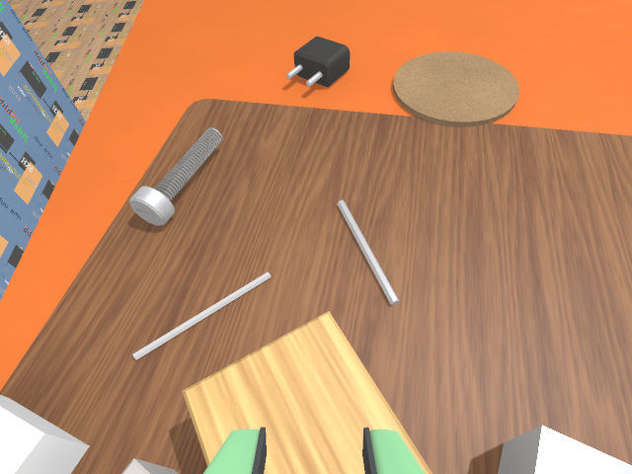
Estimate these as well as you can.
[request] how much further forward from the fingertips to the block at (297,403)
Use cm. Write numbers in words.
[reply] Four centimetres.
[request] Along the gripper's forward direction, how far do the fingertips have left to the bolt at (160,197) (cm)? Write numbers in words.
[reply] Fourteen centimetres.
[request] What's the hand-relative offset to the spot at pixel (558,139) (cm)? Write numbers in words.
[reply] Sixteen centimetres to the right, then six centimetres up, then nineteen centimetres forward.
[request] pointing line of jaws within 4.9 centimetres of the block at (297,403)
(Y/N)
[reply] Y.
[request] how far in front of the tool tip is the driver bit at (368,254), along the approach
Use cm. Write numbers in words.
[reply] Twelve centimetres.
[request] How much more must the gripper move forward for its fingers to be level with the coaster at (455,89) (cm)? Write numbers in words.
[reply] Twenty-three centimetres.
